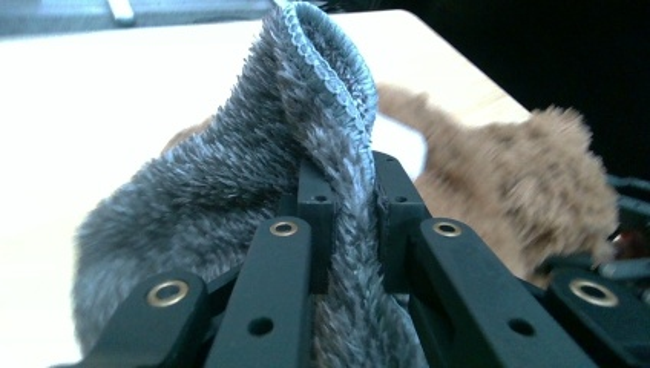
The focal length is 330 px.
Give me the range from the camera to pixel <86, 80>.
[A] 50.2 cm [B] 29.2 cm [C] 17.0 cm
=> [B] 29.2 cm
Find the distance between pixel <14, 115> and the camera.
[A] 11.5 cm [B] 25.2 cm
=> [B] 25.2 cm
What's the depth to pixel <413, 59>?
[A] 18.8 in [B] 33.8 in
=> [A] 18.8 in
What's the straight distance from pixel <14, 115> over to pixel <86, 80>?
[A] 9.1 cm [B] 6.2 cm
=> [B] 6.2 cm
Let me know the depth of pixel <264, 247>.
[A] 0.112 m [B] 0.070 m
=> [B] 0.070 m
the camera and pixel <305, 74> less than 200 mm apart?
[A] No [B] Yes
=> [B] Yes
